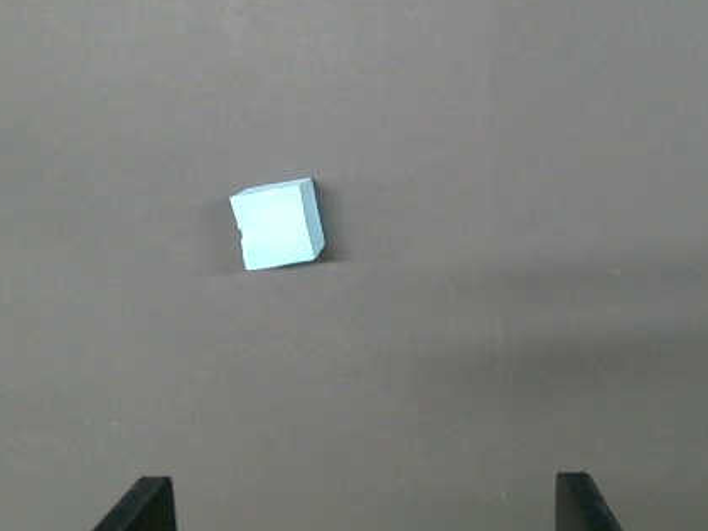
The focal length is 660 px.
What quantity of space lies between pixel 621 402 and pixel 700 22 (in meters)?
0.344

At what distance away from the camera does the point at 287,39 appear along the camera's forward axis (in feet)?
1.823

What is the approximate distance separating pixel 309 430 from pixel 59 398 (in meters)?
0.243

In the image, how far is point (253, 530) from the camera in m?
0.669

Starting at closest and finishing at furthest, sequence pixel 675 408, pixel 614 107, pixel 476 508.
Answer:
1. pixel 614 107
2. pixel 675 408
3. pixel 476 508

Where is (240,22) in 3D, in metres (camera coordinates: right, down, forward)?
(-0.094, -0.203, 0.557)

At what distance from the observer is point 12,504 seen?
68.6 cm

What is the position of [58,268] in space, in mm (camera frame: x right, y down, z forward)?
(-270, 3, 623)

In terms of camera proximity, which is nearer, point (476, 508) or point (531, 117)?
point (531, 117)

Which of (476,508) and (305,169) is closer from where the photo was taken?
(305,169)

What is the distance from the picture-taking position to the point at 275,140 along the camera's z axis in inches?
22.70

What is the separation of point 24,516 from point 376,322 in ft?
1.370

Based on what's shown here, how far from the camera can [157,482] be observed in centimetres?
15.2

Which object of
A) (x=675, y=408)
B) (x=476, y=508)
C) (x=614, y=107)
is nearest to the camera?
(x=614, y=107)

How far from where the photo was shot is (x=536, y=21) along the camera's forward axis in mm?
532

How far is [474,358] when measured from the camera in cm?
60.4

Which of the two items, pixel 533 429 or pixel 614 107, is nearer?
pixel 614 107

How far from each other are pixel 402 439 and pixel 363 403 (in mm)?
52

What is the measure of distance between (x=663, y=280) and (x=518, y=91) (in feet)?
0.707

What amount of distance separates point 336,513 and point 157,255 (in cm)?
30.7

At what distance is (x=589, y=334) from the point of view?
0.588 meters

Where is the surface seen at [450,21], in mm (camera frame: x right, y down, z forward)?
(81, -203, 539)

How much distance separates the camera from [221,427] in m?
0.645
